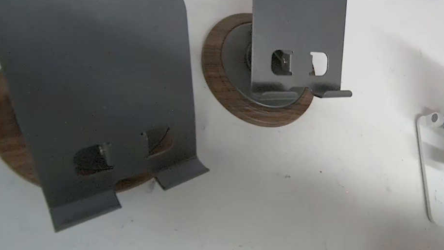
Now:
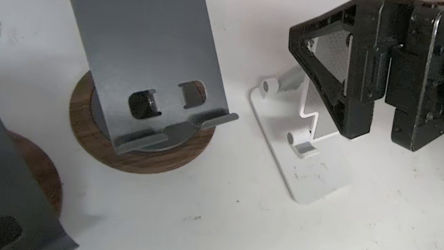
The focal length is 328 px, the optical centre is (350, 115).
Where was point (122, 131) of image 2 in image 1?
[260, 80]
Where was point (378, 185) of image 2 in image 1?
[436, 194]
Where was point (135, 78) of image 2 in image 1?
[283, 36]
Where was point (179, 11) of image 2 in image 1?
out of view
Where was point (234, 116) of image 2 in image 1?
[347, 93]
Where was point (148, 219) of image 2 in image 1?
[250, 165]
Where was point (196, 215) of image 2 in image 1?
[287, 173]
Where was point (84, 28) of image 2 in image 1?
out of view
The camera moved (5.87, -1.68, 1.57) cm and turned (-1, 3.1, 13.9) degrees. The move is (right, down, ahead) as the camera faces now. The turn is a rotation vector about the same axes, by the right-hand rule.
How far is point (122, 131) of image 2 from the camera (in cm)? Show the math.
Match in image 1: (260, 80)
Lens distortion: small
With the camera's turn undone = (260, 80) rotated by (1, -3.1, -13.9) degrees = (234, 99)
Disparity in x = 234 - 122 = 112 px
Pixels from centre = 234 - 350 = -116 px
Depth = (focal length * move right - pixels from centre * move ahead) / disparity = (328 * 5.87 - (-116) * 1.57) / 112 = (1925.36 - (-182.12)) / 112 = 2107.48 / 112 = 18.8 cm
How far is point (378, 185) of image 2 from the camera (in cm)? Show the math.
Match in image 1: (436, 194)
Lens distortion: small, but non-square pixels can throw off triangulation
Depth ≈ 33.2 cm
